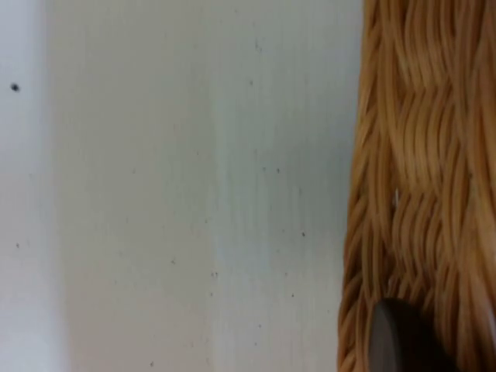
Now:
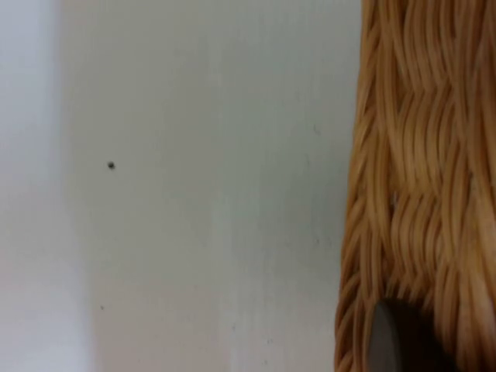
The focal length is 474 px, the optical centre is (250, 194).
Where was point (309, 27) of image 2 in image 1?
out of view
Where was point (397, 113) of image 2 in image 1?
moved
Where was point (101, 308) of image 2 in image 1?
[16, 245]
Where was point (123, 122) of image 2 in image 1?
[20, 30]
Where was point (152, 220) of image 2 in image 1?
[66, 145]
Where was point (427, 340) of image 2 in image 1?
on the gripper
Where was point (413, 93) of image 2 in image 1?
moved
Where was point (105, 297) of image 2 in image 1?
[19, 233]
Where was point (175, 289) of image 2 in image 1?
[102, 222]
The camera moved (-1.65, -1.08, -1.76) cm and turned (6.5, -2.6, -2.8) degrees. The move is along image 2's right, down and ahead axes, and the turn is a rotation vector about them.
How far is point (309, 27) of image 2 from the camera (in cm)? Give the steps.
Same point in image 1: out of view, so can't triangulate
Depth by eye ≈ 20.8 cm
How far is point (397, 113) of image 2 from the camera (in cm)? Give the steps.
Same point in image 1: it moved, so can't triangulate
Depth by eye ≈ 13.7 cm
